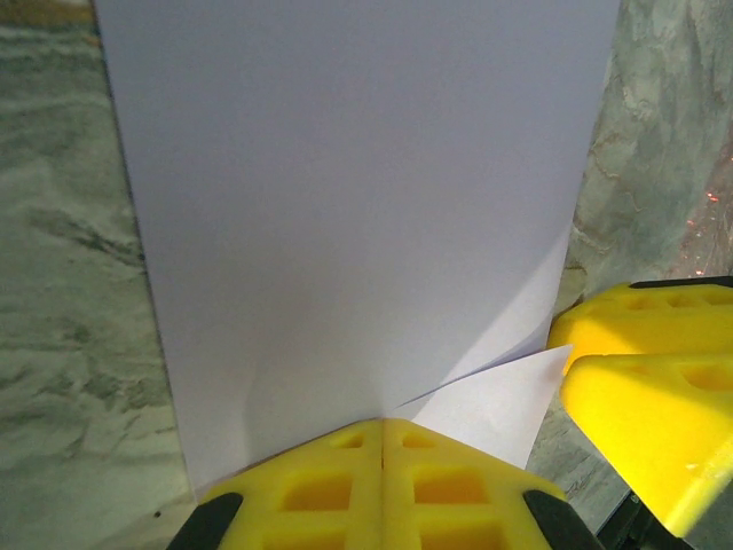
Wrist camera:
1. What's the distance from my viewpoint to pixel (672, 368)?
0.107 meters
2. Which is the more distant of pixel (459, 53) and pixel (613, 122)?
pixel (613, 122)
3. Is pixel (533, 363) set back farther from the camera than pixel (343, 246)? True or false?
true
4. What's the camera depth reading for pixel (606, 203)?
0.138 meters
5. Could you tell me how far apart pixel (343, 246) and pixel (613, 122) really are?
0.096 meters
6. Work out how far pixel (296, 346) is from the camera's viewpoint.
0.072 meters
